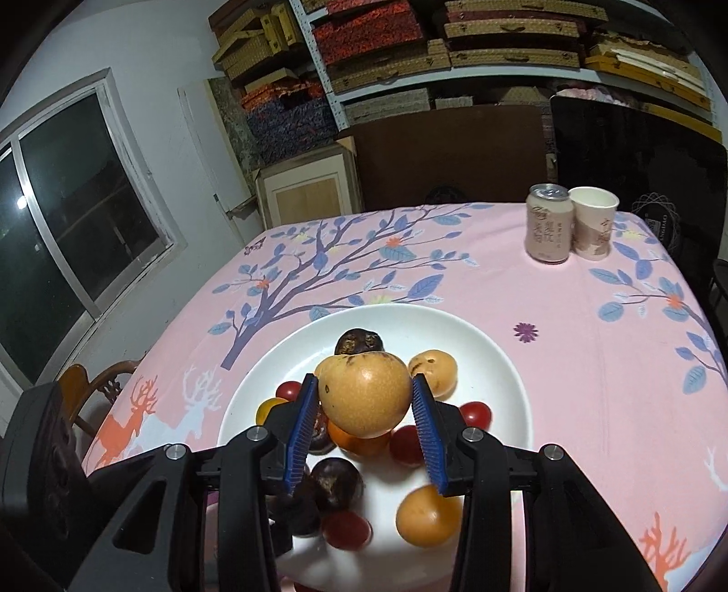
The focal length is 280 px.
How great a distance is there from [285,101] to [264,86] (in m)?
0.166

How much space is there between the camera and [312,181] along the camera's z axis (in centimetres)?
125.6

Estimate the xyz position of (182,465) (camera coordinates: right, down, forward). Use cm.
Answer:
(-5.3, 4.4, 5.8)

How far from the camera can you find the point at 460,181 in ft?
3.414

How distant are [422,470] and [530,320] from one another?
18.4 cm

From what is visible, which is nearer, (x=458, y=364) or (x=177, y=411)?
(x=458, y=364)

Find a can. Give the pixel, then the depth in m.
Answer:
(548,230), 0.276 m

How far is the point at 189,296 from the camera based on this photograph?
1240mm

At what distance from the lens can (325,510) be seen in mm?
149

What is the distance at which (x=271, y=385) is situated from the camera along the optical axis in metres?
0.264

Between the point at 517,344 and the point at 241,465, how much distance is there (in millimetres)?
252

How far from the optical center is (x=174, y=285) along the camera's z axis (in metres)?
1.164

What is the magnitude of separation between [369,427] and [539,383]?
6.92 inches

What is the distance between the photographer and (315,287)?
0.406 metres

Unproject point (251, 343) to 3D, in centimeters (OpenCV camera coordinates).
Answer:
(-15.3, 4.4, 35.3)

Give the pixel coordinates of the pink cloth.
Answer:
[592, 364]

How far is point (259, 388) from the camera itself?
25.8 cm

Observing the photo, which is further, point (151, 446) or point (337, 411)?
point (151, 446)

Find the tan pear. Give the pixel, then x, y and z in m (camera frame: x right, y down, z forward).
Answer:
(364,394), at (0.000, 0.034, 0.111)

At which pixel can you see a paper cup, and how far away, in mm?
(594, 228), 249 mm

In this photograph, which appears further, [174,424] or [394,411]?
[174,424]
